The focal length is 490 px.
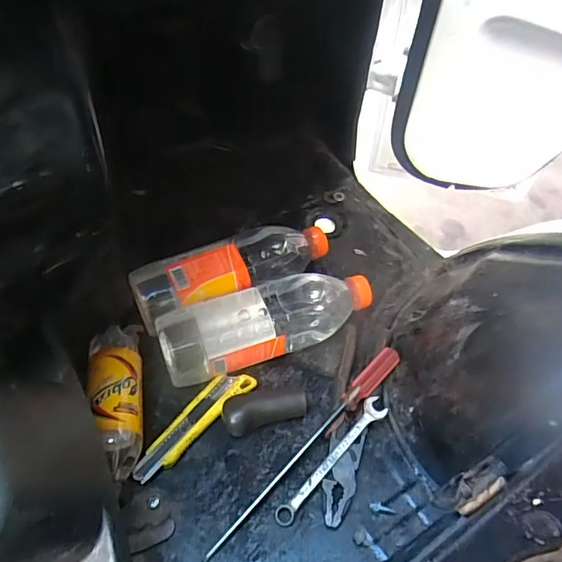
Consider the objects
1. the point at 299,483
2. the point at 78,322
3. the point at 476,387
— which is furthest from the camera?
the point at 78,322

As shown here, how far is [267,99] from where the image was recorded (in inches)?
28.78

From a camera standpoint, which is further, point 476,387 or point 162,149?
point 162,149

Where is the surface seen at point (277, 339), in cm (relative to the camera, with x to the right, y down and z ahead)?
(-0.4, 6.4, 54.3)

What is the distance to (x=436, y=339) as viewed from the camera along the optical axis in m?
0.514

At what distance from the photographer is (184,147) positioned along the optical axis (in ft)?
2.454

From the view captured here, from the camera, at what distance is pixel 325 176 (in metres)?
0.779

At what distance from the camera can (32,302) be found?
50.4cm

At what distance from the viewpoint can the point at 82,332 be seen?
546 millimetres

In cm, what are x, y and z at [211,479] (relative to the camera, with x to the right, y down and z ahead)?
(-7.0, 19.7, 49.1)

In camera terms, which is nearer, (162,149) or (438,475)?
(438,475)

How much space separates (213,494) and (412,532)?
0.189 metres

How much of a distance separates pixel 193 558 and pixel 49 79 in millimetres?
452

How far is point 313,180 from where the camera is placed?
2.540 ft

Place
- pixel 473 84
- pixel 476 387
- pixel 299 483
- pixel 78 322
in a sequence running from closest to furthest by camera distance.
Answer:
pixel 476 387 < pixel 299 483 < pixel 78 322 < pixel 473 84

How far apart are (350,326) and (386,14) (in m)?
0.442

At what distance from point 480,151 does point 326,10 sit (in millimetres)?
311

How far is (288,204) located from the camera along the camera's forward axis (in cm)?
74.5

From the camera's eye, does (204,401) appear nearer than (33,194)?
No

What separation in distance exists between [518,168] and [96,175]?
615 millimetres

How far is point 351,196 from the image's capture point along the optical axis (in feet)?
2.461

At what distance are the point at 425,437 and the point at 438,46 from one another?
494mm

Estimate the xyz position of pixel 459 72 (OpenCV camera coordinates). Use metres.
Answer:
(0.242, -0.283, 0.671)
